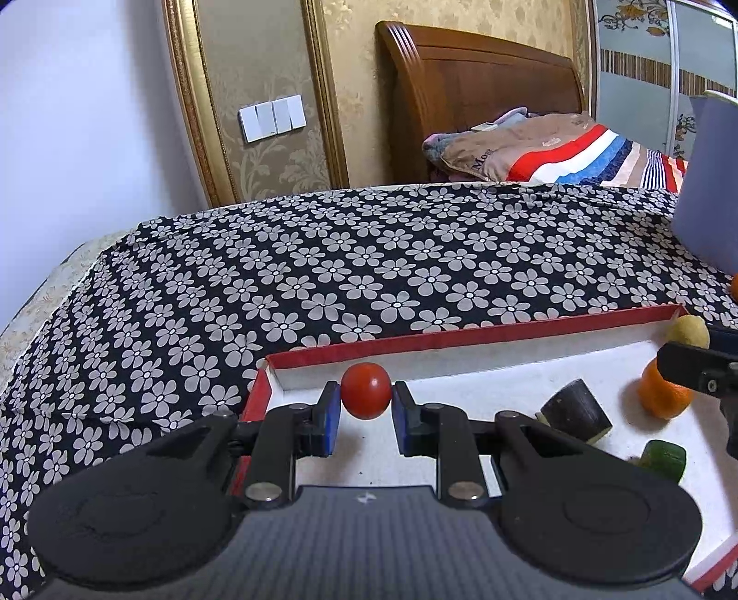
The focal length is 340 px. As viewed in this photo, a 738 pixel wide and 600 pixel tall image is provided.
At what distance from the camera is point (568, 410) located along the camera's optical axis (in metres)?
0.152

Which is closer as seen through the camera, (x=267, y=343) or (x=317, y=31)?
(x=267, y=343)

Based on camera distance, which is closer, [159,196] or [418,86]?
[159,196]

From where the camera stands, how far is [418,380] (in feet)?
0.706

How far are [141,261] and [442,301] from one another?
0.407 meters

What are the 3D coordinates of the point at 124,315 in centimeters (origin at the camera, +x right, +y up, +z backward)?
(-27.2, -0.9, -32.2)

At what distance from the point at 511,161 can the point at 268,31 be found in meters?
0.728

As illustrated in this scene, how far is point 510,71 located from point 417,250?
1.443 metres

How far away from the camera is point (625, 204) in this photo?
41.3 centimetres

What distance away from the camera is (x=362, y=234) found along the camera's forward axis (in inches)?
15.06

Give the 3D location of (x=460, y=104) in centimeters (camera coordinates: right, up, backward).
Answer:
(34.1, 72.5, -104.6)

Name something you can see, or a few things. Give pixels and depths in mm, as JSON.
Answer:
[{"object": "wooden headboard", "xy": [479, 88], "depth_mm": 1088}, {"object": "red-rimmed white tray", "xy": [461, 339], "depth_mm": 201}, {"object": "striped pillow", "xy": [553, 153], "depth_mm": 927}, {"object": "red tomato", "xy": [366, 390], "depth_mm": 137}]

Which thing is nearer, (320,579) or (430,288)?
(320,579)

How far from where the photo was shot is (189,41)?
0.519 meters

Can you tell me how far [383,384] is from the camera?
0.140m

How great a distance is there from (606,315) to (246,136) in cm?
82.2

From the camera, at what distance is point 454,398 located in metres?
0.203

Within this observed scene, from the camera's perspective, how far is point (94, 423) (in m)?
0.210
